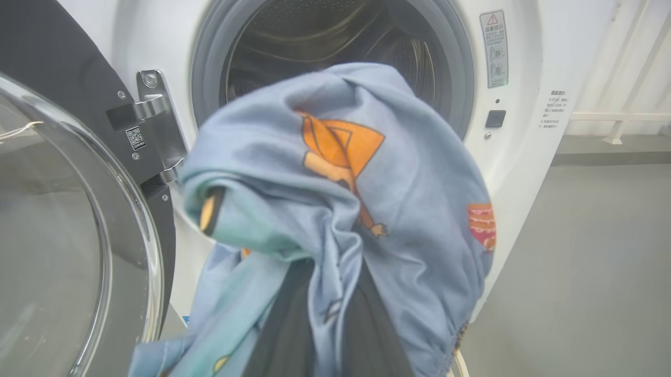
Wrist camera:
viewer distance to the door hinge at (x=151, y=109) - 25.7 centimeters
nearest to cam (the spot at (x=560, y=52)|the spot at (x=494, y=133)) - the spot at (x=560, y=52)
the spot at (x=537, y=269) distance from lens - 66.1 centimeters
